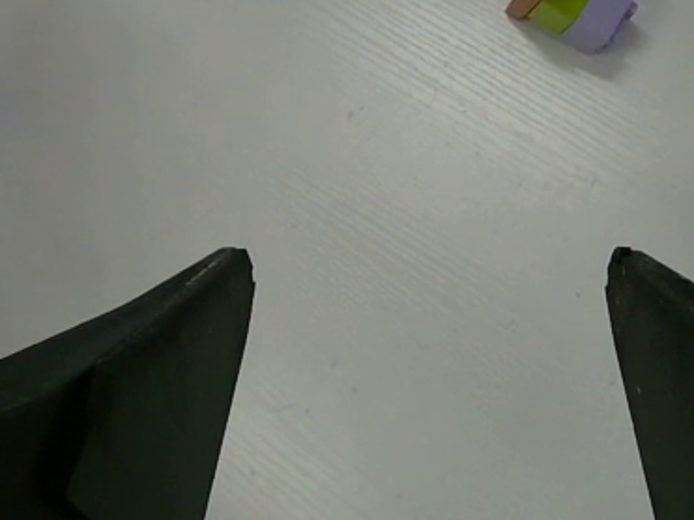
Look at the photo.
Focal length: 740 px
Input: The lime green brick near (x=563, y=6) — how far ahead of the fingertips along the approach axis?
Output: 208 mm
Input: How far must the arm move sideways so the gripper is aligned with the lime green brick near (x=563, y=6)?
Output: Right by 65 mm
